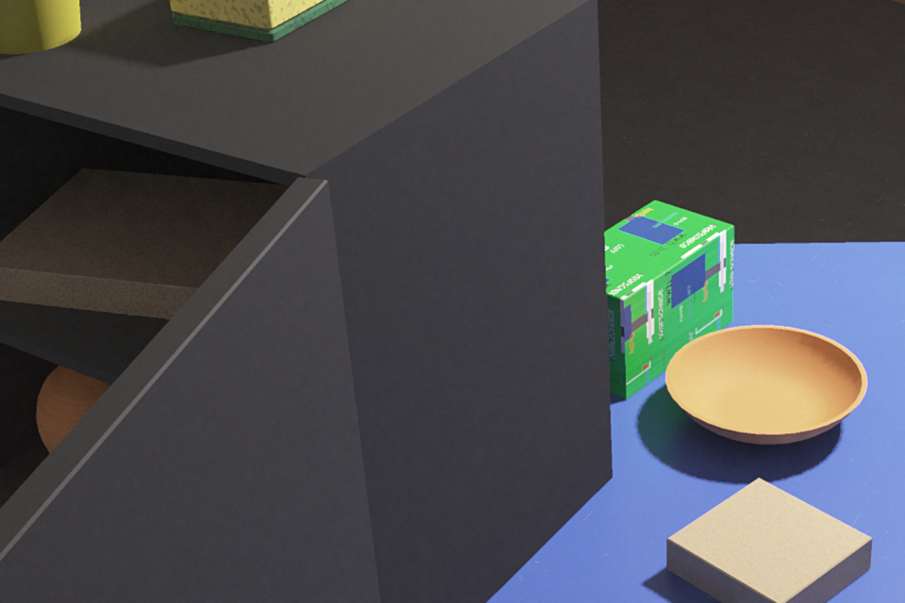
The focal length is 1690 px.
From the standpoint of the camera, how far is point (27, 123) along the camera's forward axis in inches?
39.58

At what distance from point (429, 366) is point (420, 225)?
2.99 inches

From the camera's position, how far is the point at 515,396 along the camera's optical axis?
893 mm

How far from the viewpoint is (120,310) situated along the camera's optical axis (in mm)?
912

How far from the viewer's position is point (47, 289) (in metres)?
0.92

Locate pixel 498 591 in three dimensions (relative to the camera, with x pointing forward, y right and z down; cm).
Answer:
(93.1, 2.5, 16.0)

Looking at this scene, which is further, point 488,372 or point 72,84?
point 488,372

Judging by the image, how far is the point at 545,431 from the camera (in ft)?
3.05

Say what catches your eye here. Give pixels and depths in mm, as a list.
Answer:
- box (664, 289): 1076 mm

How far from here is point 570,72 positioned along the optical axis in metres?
0.86

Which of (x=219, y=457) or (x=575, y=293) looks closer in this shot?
(x=219, y=457)

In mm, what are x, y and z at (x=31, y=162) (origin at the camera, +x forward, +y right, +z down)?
(1015, -253, -84)

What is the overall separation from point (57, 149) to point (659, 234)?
15.36 inches

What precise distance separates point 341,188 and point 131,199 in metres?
0.29

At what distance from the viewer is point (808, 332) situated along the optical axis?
1085 mm

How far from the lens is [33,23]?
841 millimetres

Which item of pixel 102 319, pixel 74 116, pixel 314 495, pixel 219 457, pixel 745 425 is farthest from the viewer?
pixel 745 425

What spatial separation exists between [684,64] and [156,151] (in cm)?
229.8
